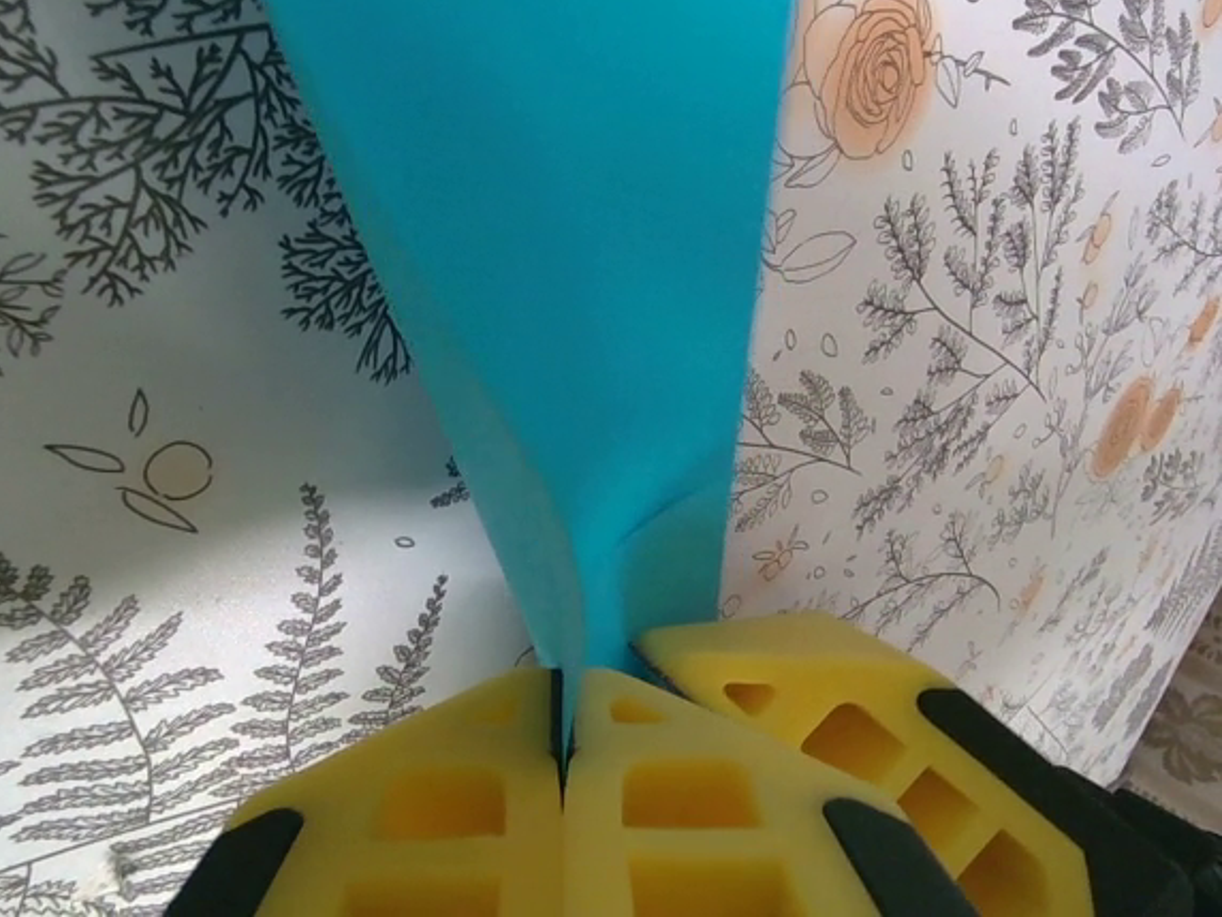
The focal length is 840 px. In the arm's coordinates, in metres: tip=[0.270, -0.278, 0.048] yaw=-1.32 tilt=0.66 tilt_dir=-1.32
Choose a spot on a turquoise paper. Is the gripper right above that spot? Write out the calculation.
Turquoise paper: pixel (535, 71)
Going straight down, the gripper lands at: (411, 566)
Error right in the picture ≈ 0.018 m
Error up in the picture ≈ 0.065 m
Picture right, in the arm's axes = (cos(yaw), sin(yaw)) = (cos(-1.32), sin(-1.32)) = (0.248, -0.969)
Picture up, in the arm's axes = (-sin(yaw), cos(yaw)) = (0.969, 0.248)
Move = error right · picture right + error up · picture up = 0.018 · (0.248, -0.969) + 0.065 · (0.969, 0.248) = (0.067, -0.001) m
New position = tip + move = (0.270, -0.278) + (0.067, -0.001) = (0.337, -0.279) m
Distance to move = √(0.067² + (-0.001)²) = 0.067 m
Lined up (within 0.02 m)? 0.067 ≥ 0.02, so no
